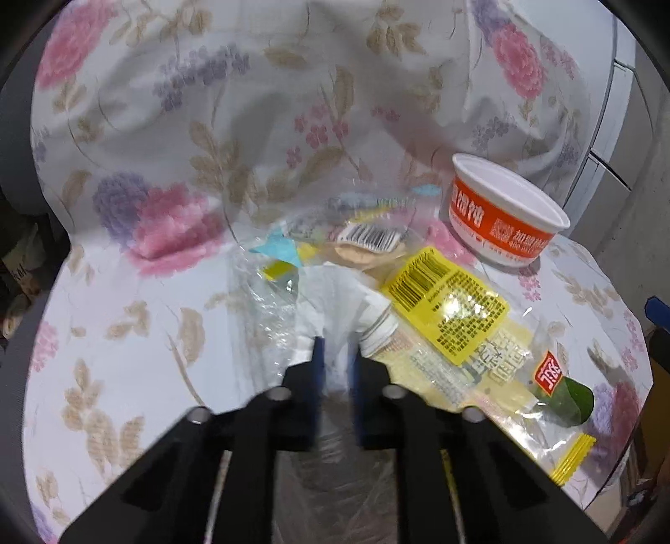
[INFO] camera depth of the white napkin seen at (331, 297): 12.5 cm.
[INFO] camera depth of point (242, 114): 15.7 cm.
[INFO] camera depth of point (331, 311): 12.1 cm.
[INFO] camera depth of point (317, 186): 23.0 cm.
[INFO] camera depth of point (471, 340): 12.1 cm.
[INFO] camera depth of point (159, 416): 11.3 cm.
